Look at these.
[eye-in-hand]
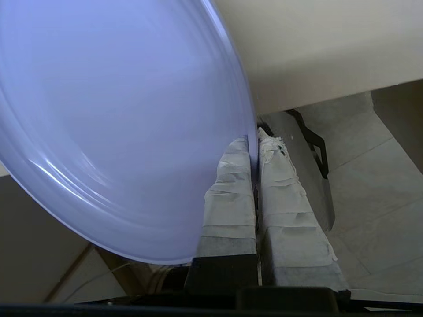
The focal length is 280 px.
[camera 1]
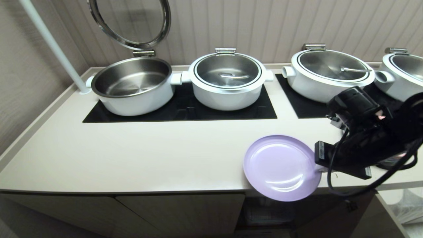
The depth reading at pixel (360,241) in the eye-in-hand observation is 4.5 feet.
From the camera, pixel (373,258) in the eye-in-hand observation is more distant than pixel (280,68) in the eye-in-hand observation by 4.1 feet.
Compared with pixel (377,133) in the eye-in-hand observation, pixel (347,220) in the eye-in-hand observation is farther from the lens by 0.8 feet.
